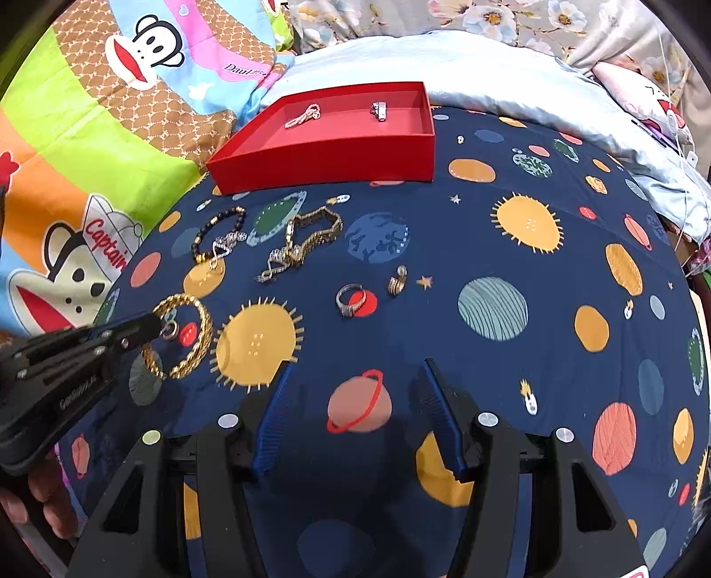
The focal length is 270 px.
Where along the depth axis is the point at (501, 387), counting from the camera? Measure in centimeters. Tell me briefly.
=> The point at (501, 387) lies at roughly 13.8 cm from the camera.
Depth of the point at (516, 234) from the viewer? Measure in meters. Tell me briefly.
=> From where the picture was taken, the point at (516, 234) is about 0.193 m away.
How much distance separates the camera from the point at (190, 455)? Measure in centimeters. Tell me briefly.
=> From the lens, the point at (190, 455) is about 6.3 cm away.
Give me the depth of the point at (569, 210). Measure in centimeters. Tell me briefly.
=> The distance from the camera to the point at (569, 210) is 20.2 cm.
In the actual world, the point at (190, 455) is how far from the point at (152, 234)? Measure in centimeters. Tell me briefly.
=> The point at (190, 455) and the point at (152, 234) sit about 33.9 cm from each other.
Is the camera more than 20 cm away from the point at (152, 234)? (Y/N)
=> Y
